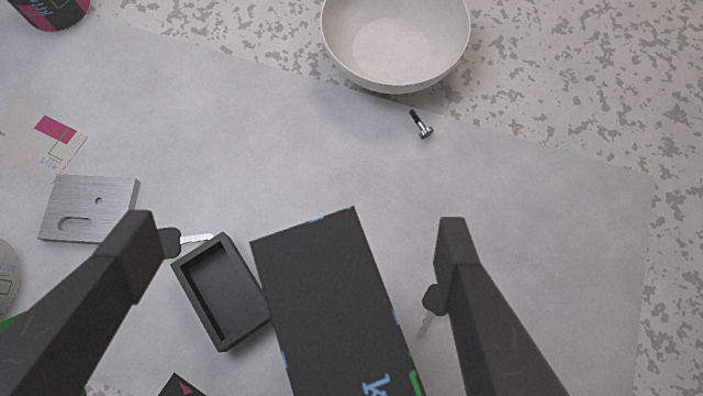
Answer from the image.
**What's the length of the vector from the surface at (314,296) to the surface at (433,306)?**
Roughly 0.220 meters

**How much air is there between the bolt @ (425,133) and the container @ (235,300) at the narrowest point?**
Roughly 0.194 meters

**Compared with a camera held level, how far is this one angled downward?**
Roughly 72 deg

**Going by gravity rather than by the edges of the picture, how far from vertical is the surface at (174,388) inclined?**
Roughly 40 deg

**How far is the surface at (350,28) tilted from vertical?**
Roughly 60 deg

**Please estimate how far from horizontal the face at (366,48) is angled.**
Roughly 0 deg

